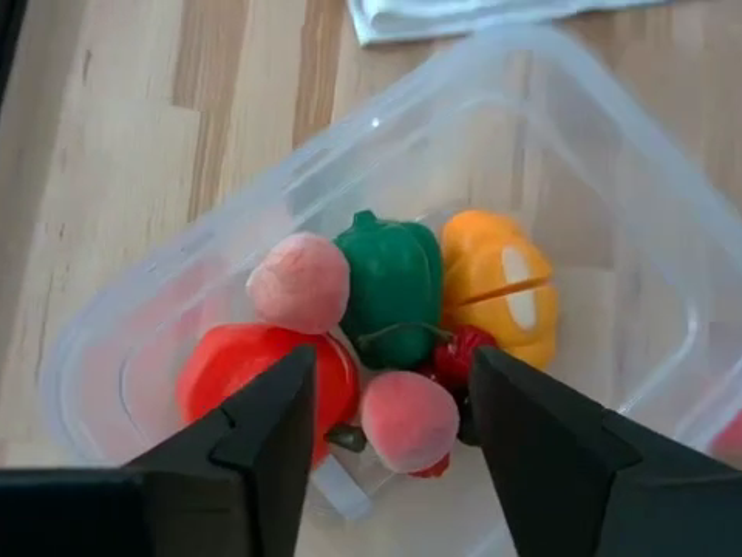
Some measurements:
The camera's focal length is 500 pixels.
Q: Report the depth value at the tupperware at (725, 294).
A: 8.7 inches
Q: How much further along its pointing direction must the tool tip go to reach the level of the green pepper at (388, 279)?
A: 2.5 inches
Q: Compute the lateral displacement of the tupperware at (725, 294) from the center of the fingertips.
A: 6.1 inches to the right
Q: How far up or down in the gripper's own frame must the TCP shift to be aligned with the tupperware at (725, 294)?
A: 1.0 inches down
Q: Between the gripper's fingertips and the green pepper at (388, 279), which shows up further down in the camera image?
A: the gripper's fingertips
